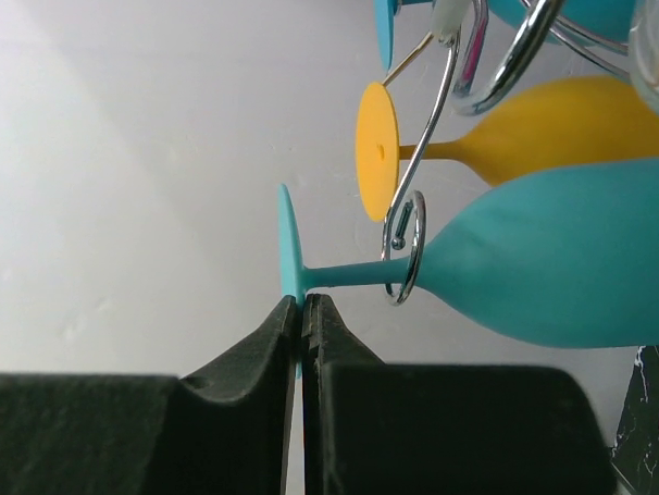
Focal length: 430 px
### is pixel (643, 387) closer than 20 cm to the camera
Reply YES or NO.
NO

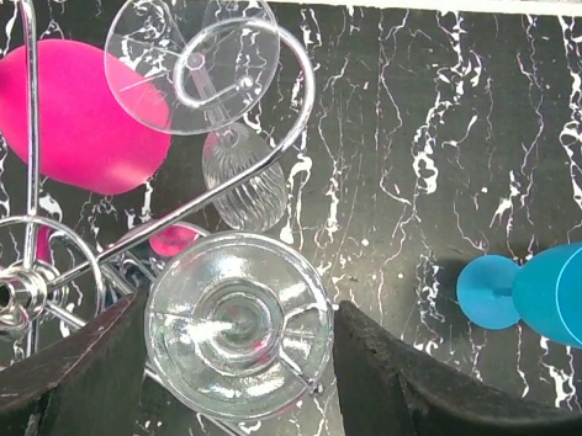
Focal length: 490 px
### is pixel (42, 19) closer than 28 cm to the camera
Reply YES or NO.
NO

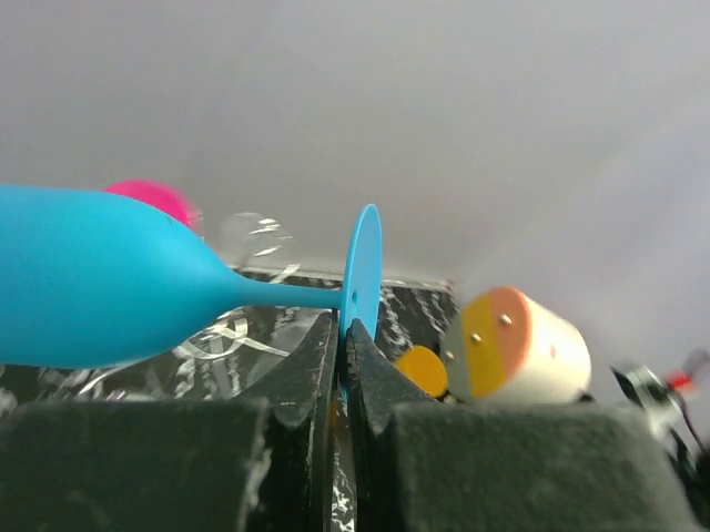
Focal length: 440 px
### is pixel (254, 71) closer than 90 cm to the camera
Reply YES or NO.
YES

